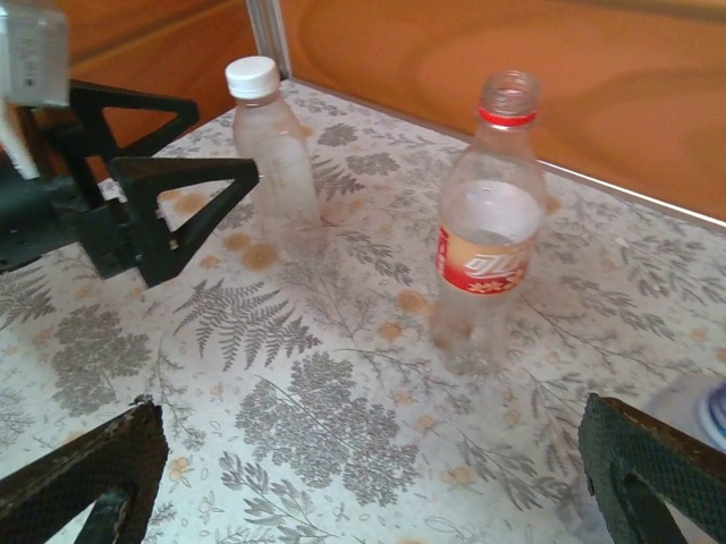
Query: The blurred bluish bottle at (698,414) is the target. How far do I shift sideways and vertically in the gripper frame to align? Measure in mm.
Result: Right 132 mm / down 57 mm.
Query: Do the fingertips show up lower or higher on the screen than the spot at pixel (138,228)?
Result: Lower.
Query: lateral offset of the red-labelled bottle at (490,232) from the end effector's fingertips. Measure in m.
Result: Right 0.069 m.
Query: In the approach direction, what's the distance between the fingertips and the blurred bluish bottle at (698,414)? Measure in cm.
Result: 6.1 cm.
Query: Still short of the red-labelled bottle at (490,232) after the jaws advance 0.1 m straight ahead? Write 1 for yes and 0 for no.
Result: 1
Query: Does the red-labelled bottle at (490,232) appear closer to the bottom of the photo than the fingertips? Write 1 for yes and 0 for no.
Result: 0.
